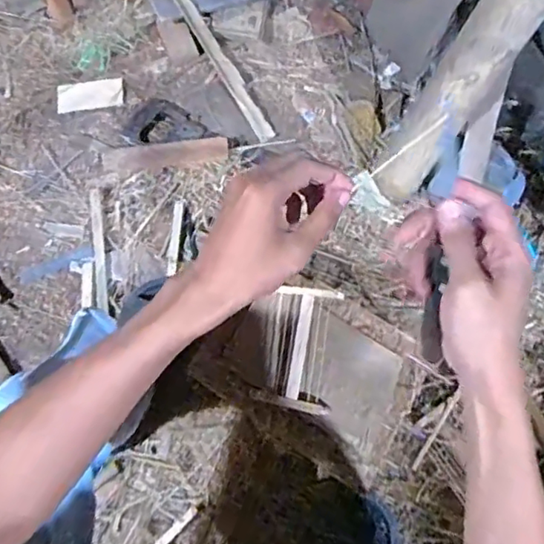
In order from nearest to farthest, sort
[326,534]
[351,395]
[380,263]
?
1. [351,395]
2. [326,534]
3. [380,263]

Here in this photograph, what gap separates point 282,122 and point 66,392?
0.753 meters

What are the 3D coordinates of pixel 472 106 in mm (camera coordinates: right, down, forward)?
(299, -248, 804)

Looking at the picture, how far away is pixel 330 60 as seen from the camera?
3.442ft

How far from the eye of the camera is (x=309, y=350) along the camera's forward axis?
0.687 metres

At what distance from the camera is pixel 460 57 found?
28.47 inches

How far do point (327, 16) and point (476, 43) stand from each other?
0.456 m

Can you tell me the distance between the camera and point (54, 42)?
3.327 feet

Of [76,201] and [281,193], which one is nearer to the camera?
[281,193]

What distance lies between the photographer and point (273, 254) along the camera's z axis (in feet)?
1.206

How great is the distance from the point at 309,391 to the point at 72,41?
2.600ft

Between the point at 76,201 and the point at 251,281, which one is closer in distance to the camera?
the point at 251,281

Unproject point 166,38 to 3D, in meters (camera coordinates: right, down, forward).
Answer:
(-0.205, -0.454, 1.014)

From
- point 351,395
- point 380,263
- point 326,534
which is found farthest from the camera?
point 380,263

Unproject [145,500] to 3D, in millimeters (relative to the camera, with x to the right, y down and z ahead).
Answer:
(-179, 311, 849)

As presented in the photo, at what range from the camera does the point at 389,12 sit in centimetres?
99.1

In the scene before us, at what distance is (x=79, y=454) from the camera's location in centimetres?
38.2

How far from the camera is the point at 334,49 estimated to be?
1.055 meters

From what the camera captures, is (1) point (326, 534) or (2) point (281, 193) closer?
(2) point (281, 193)

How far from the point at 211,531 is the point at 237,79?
0.736 m

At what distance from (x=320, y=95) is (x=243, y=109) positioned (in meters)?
0.157

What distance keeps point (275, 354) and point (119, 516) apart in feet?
1.152

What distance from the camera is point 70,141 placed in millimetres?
976
